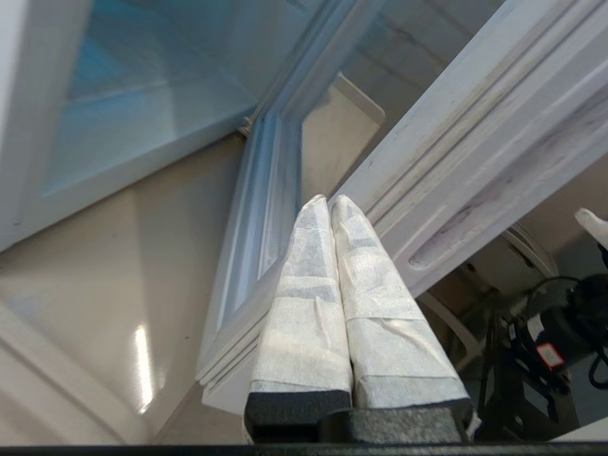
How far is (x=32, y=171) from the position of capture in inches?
8.69

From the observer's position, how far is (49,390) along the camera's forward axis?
207 mm

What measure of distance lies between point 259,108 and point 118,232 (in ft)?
0.779

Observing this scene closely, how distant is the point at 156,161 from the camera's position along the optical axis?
367 millimetres

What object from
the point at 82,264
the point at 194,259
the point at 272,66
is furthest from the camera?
the point at 272,66

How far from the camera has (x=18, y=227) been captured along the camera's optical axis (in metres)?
0.245

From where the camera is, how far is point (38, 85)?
7.03 inches

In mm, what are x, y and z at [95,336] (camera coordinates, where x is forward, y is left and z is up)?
(264, 136, -71)

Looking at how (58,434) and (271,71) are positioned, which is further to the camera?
(271,71)

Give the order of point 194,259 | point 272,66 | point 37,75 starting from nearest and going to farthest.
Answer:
1. point 37,75
2. point 194,259
3. point 272,66

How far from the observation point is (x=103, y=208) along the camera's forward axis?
33.4cm

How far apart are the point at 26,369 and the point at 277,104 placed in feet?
1.207

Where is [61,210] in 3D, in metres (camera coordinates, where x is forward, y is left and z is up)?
(0.280, 0.167, 0.012)

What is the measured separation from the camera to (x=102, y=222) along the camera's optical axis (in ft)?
1.063

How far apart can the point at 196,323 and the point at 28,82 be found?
0.659 ft

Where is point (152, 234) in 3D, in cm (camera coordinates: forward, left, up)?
(34.7, 12.9, -0.5)

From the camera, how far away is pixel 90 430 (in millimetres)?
208

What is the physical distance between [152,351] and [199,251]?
10.8cm

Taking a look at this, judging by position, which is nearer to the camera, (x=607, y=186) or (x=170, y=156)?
(x=170, y=156)

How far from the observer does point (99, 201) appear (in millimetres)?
335

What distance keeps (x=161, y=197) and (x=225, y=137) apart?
6.27 inches

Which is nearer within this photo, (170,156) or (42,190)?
(42,190)

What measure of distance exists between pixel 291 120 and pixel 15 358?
1.244 ft
